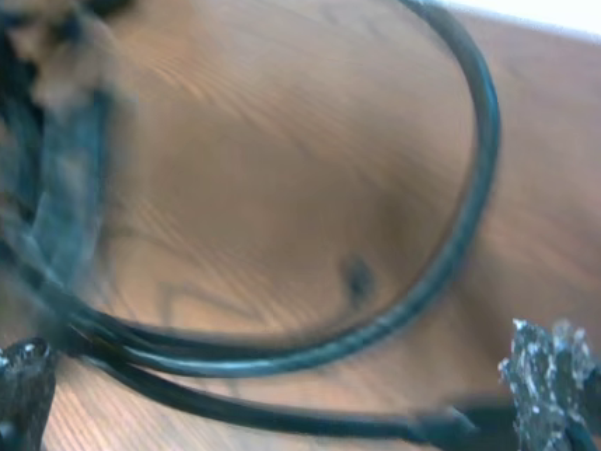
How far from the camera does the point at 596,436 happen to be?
74 mm

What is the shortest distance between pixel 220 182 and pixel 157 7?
468 millimetres

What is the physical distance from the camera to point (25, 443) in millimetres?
82

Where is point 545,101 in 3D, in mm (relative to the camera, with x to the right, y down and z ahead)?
(269, -137, 515)

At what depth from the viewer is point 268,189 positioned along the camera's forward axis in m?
0.50

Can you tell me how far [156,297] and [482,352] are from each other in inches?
11.51

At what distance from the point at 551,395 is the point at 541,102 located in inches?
20.15

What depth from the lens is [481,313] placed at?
384 millimetres

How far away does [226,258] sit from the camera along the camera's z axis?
45.2 centimetres

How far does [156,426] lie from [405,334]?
21.7cm

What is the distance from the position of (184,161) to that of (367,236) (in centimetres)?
24.5

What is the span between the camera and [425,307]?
1.289ft

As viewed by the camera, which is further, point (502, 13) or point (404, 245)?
point (502, 13)

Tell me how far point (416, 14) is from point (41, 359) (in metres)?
0.69

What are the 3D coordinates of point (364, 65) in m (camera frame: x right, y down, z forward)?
(0.084, -0.211, 0.601)

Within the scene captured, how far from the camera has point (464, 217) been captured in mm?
440

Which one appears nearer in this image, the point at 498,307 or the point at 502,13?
the point at 498,307

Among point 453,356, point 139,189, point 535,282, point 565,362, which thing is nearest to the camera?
point 565,362

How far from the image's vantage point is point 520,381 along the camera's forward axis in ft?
0.31

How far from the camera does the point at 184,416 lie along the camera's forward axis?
0.37m

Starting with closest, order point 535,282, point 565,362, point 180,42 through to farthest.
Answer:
point 565,362 → point 535,282 → point 180,42

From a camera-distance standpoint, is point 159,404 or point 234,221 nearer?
point 159,404

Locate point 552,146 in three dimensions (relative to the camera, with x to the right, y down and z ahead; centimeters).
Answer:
(25.5, -8.1, 47.6)
